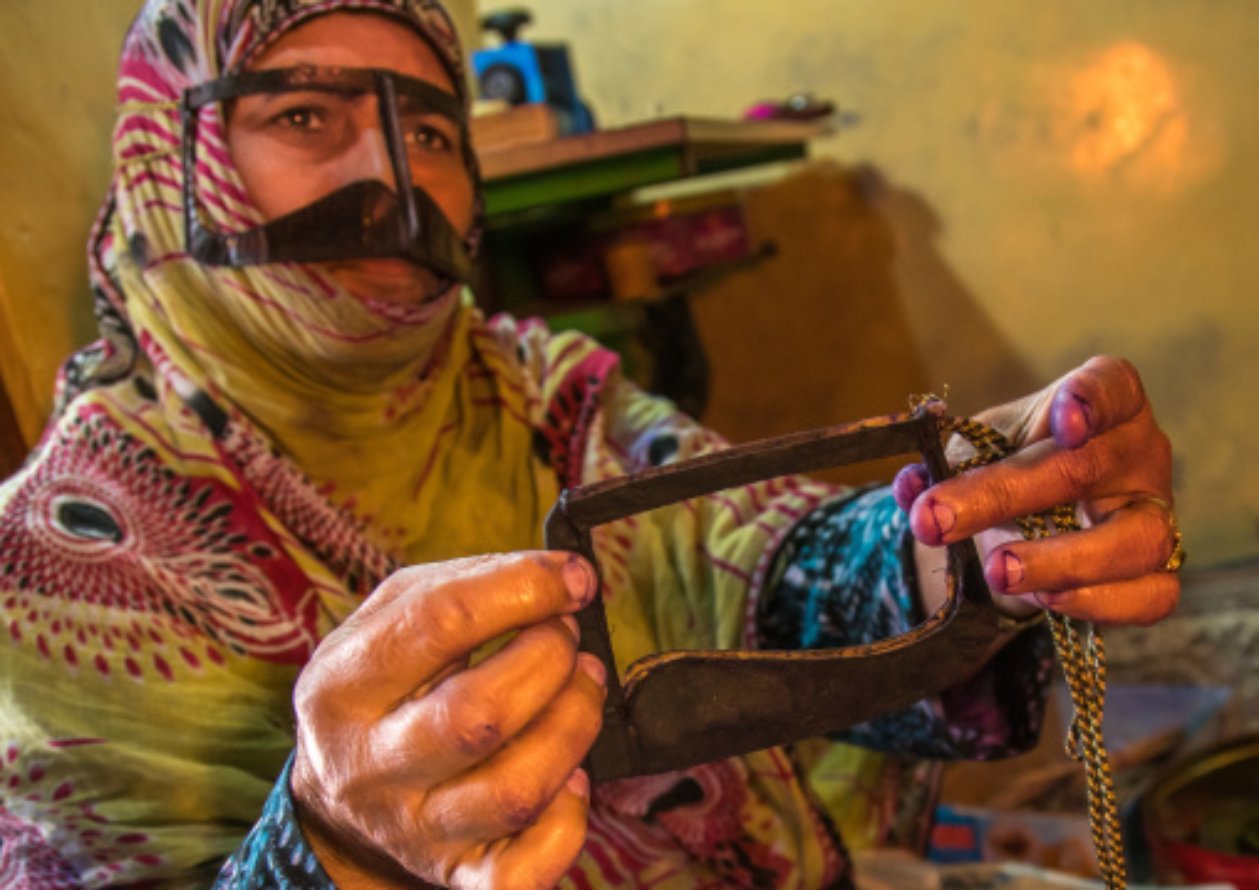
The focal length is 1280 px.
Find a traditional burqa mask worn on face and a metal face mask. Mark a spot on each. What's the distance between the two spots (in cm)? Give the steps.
Traditional burqa mask worn on face: at (355, 199), depth: about 66.5 cm
Metal face mask: at (769, 680), depth: about 50.6 cm
Difference in the image plane: about 29.7 cm
Depth difference = 66.5 - 50.6 = 15.9 cm
Total distance = sqrt(difference in the image plane^2 + depth difference^2) = sqrt(29.7^2 + 15.9^2) = 33.7 cm
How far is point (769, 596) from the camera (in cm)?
73.4
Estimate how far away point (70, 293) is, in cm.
77.8
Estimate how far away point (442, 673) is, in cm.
45.6
